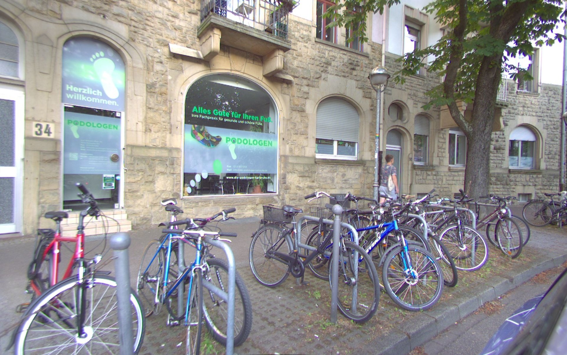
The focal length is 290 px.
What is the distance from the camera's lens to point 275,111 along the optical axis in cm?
864

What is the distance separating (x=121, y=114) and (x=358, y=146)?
7.42 metres

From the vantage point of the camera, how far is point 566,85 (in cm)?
1403

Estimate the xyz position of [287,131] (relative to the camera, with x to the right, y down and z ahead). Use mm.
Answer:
(233, -1208, 8687)

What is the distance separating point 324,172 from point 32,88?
7.27m

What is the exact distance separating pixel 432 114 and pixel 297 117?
655 centimetres

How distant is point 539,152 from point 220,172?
15.3 m

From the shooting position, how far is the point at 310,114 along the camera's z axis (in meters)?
9.11

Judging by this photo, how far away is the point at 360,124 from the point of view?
1035 cm

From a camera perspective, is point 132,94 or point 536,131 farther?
point 536,131

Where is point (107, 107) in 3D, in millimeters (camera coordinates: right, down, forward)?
(-3553, -1311, 6049)

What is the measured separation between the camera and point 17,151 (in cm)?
501

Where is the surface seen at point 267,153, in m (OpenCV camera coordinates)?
(-0.34, -0.57, 8.34)

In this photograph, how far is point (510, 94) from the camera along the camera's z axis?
13.1 m

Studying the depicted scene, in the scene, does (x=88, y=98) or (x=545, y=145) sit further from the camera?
(x=545, y=145)

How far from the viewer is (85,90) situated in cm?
577

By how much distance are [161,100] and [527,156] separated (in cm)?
1618

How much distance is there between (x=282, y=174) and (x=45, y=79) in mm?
5642

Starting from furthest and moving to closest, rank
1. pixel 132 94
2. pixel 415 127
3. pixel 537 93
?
pixel 537 93 → pixel 415 127 → pixel 132 94

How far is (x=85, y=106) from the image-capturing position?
580cm

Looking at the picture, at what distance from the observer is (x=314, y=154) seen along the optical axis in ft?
30.3

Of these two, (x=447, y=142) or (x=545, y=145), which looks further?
(x=545, y=145)

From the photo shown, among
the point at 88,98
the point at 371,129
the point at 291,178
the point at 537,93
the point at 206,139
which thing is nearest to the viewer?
the point at 88,98
